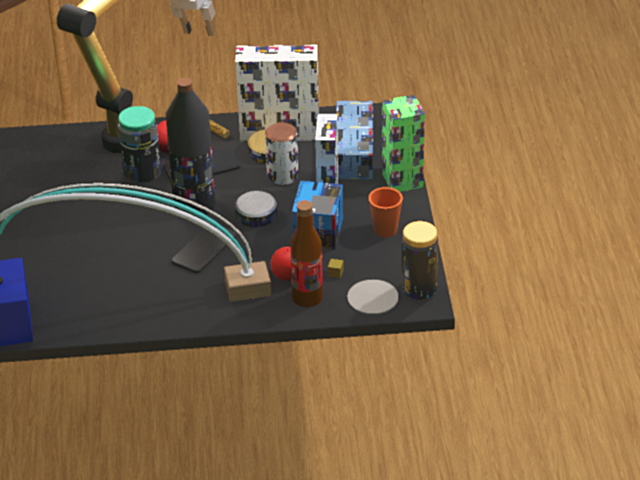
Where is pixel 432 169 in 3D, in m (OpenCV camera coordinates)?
(0.301, -0.189, 4.848)

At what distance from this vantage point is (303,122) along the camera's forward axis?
391.7cm

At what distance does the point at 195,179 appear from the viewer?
145.20 inches

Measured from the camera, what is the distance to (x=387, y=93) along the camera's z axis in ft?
16.809

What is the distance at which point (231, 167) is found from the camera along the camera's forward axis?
12.685 feet

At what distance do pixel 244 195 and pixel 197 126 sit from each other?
0.212m

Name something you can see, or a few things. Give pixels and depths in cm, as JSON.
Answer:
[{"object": "bottle", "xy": [306, 259], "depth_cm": 345.2}, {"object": "box", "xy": [403, 143], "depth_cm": 372.5}]

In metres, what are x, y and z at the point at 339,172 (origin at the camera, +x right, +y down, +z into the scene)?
(0.041, -0.143, 3.829)

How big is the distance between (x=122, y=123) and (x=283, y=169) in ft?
1.142

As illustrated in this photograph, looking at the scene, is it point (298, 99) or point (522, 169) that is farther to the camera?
point (522, 169)

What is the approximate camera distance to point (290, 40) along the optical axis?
5341mm

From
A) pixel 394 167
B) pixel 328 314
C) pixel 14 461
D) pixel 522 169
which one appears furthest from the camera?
pixel 522 169

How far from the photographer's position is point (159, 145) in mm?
3888

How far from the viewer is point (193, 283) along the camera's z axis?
11.781 feet

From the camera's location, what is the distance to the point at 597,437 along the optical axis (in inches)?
160.49

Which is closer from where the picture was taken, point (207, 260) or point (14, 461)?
point (207, 260)

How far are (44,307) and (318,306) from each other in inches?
21.10

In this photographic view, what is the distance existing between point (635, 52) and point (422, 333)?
1364 millimetres
